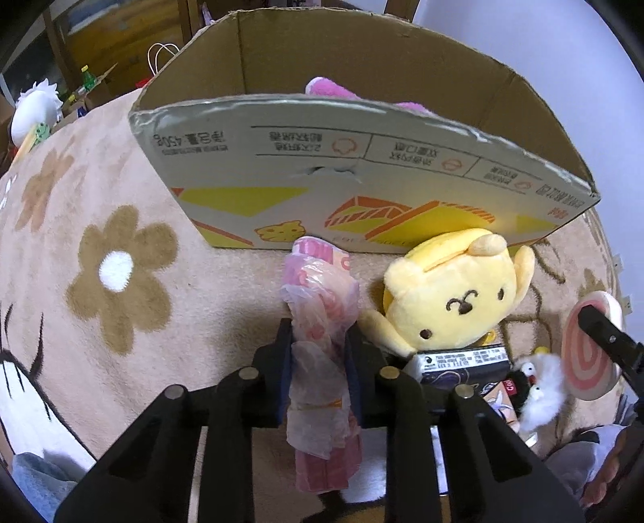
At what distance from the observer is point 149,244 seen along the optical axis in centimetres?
15.1

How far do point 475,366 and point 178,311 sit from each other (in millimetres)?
175

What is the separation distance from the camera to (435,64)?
5.42 inches

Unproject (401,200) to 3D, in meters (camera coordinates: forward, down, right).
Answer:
(0.100, -0.027, 0.035)

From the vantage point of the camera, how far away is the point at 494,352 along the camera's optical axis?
109 mm

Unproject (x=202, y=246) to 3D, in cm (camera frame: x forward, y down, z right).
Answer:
(15.5, -1.1, -7.8)

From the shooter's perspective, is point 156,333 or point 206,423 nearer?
point 206,423

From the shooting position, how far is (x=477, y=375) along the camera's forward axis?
102 millimetres

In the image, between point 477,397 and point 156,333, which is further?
point 156,333

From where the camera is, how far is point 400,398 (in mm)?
65

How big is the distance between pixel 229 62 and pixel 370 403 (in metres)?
0.207

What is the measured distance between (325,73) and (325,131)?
149mm

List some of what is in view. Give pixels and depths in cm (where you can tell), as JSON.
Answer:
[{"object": "pink plush", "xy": [326, 88], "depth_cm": 13.5}, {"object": "open cardboard box", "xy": [362, 169], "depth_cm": 8.3}, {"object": "yellow plush dog", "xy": [455, 290], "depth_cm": 10.8}, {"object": "white plush", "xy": [36, 108]}]

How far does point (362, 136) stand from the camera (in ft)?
0.219

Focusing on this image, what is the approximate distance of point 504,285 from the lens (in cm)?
10.6

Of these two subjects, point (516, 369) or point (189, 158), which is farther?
point (516, 369)

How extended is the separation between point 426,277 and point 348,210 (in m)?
0.051

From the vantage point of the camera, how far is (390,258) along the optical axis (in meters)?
0.163
